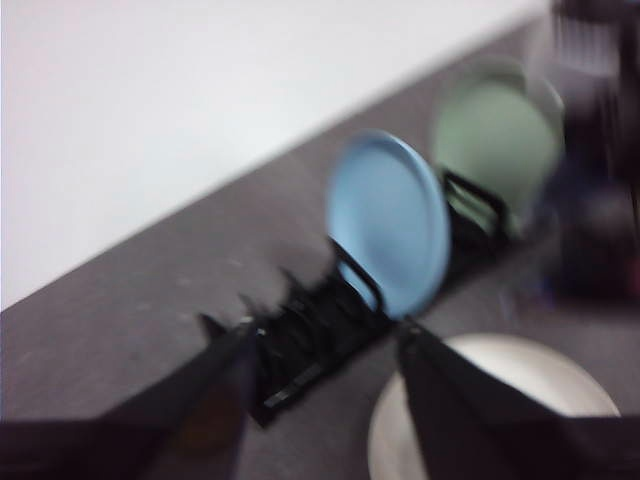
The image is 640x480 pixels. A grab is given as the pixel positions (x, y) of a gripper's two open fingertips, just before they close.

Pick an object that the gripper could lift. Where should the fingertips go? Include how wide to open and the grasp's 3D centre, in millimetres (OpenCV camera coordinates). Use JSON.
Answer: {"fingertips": [[206, 343], [236, 329]], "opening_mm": 37, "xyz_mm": [-122, 110, 522]}

